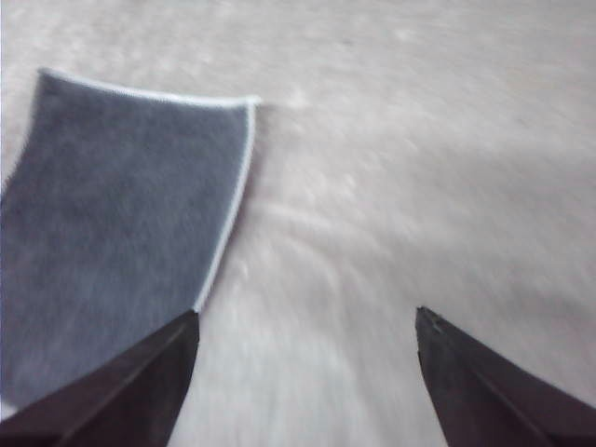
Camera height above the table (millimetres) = 239
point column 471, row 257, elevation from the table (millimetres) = 0
